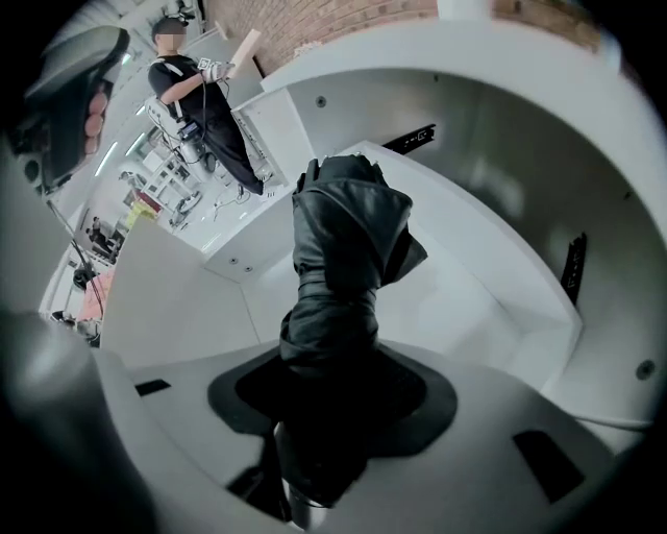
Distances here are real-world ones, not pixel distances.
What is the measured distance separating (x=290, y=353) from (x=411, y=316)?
152 mm

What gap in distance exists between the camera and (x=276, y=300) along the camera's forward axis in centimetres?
23.1

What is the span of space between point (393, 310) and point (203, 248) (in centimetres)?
161.6

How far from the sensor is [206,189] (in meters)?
1.736

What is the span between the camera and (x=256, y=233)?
0.209 meters

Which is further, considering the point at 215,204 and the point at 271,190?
the point at 215,204

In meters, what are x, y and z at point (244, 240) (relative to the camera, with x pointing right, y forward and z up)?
(-0.132, 0.205, 0.031)

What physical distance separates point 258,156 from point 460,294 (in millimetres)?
2193

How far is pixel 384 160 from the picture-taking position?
19.1 cm

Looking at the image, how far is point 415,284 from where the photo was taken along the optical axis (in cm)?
19.1

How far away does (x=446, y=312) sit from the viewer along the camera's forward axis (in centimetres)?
16.6

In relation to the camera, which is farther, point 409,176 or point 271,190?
point 271,190

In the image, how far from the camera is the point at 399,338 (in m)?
0.171

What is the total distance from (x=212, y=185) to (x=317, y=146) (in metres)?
2.505

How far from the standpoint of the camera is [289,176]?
3.355 feet

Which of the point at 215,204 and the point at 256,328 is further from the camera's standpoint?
the point at 215,204

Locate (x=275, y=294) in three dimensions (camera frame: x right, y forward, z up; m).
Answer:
(-0.096, 0.236, -0.052)

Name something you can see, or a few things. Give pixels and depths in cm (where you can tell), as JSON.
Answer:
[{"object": "folded black umbrella", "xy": [349, 235], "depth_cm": 9.8}, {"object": "open white drawer", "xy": [490, 312]}]
